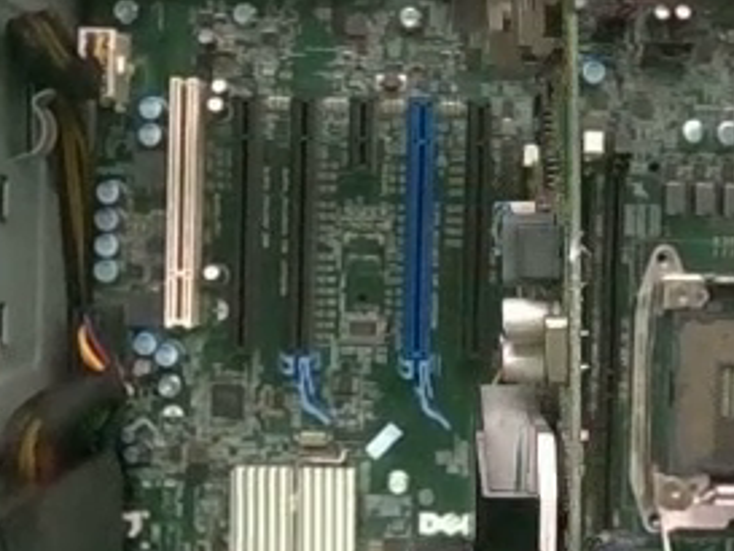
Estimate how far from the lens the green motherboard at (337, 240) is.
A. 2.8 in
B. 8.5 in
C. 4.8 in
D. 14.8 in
D. 14.8 in
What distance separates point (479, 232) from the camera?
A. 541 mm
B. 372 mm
B. 372 mm
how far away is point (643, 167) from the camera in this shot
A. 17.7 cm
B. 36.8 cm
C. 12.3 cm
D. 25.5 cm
B. 36.8 cm
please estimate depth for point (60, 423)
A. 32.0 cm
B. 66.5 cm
A. 32.0 cm
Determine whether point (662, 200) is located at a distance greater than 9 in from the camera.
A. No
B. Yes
B. Yes
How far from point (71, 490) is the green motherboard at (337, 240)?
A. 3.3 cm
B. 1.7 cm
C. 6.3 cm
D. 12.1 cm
D. 12.1 cm
